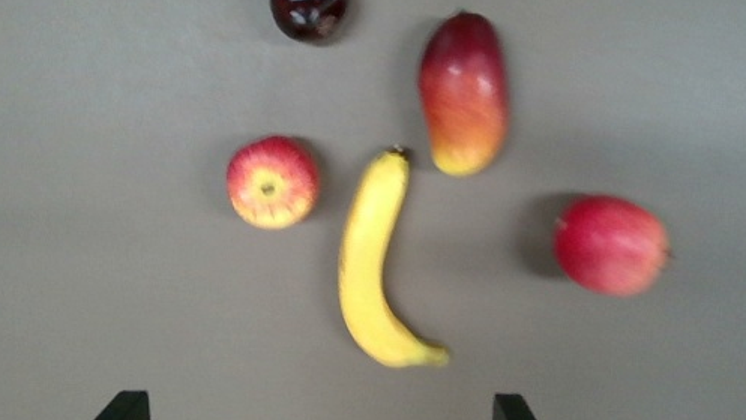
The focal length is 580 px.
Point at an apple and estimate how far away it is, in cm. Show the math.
Pixel: (270, 174)
Opposite edges: (273, 135), (273, 228)
Apparent size = 228 − 135 = 93 px
True size ≈ 7.1 cm
Distance = focal length × true size / apparent size = 580 × 7.1 / 93 = 44.3 cm
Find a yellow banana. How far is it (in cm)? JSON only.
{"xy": [377, 332], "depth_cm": 48.5}
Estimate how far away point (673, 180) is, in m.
0.482
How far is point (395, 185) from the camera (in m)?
0.466
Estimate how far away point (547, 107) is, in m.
0.478
